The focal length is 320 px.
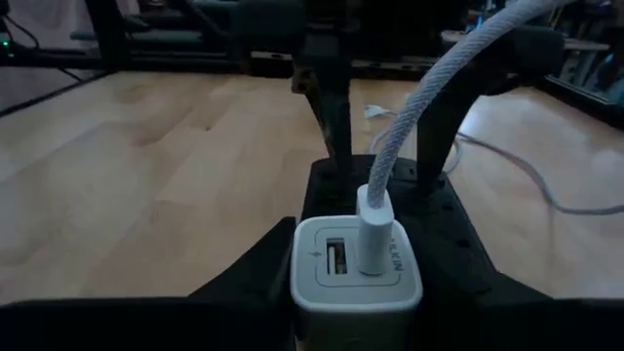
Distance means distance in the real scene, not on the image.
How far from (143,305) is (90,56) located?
22.56 inches

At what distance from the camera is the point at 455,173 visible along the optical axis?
23.8 cm

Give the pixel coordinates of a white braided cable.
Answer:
(419, 97)

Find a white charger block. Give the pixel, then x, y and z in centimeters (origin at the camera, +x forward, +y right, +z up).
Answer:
[353, 269], at (7.6, 0.9, -2.2)

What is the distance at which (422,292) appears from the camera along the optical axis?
7.4cm

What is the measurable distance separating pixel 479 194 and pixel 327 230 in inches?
6.79

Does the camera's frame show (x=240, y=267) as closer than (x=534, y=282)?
Yes

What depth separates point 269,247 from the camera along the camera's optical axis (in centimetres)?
8.0

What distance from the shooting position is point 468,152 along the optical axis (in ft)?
0.864

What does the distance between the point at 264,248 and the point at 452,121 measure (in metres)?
0.149

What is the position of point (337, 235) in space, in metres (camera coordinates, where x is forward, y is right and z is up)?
(0.083, 0.006, -0.015)

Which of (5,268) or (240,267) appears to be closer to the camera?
(240,267)

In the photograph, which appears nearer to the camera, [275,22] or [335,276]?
[335,276]

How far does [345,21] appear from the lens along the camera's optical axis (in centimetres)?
15.9

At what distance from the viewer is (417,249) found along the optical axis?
8.1 cm

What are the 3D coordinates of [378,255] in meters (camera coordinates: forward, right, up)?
(0.072, 0.015, -0.018)

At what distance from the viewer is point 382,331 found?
72 millimetres

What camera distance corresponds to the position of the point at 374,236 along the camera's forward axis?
0.233 feet

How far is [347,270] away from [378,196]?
0.76 inches
